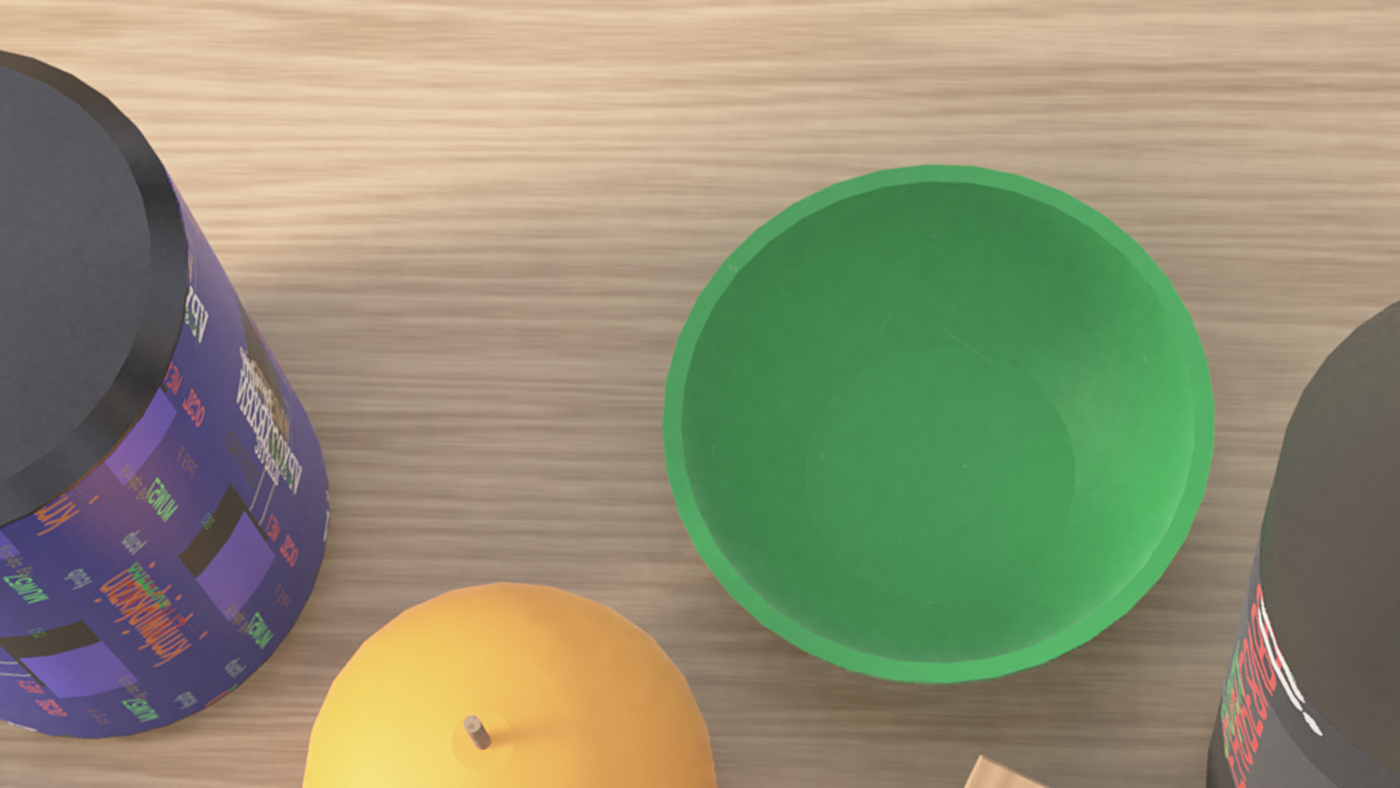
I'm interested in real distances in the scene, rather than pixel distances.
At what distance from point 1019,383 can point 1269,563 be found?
143 millimetres

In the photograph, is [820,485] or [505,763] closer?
[505,763]

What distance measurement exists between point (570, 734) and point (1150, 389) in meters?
0.12

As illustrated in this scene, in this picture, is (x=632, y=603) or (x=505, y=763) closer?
(x=505, y=763)

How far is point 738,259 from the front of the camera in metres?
0.52

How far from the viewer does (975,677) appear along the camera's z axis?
1.624ft

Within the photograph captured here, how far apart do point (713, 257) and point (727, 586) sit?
75 millimetres

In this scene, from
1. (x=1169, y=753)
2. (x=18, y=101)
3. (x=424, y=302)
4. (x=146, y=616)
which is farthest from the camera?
(x=424, y=302)

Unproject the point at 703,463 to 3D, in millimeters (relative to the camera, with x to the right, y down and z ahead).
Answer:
(1, 11, 520)

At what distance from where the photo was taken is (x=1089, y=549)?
0.52 meters

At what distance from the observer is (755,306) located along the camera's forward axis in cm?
53.0

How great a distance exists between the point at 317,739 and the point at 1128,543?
13.0cm

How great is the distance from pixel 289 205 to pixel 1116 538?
0.15 meters

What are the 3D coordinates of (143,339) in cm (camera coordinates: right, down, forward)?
(-7.4, -0.7, 44.0)

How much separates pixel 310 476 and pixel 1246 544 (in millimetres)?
151

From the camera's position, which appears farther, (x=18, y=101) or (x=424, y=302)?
(x=424, y=302)

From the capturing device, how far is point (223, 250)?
56.4 centimetres

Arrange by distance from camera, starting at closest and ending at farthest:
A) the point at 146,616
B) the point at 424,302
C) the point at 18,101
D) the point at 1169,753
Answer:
the point at 18,101
the point at 146,616
the point at 1169,753
the point at 424,302

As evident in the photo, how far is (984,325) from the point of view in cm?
54.1

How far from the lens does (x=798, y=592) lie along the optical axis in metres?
0.52

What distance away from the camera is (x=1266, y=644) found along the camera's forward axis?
414 millimetres

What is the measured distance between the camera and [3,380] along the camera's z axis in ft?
1.44

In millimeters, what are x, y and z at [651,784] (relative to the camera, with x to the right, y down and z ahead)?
(-7, 56, 476)
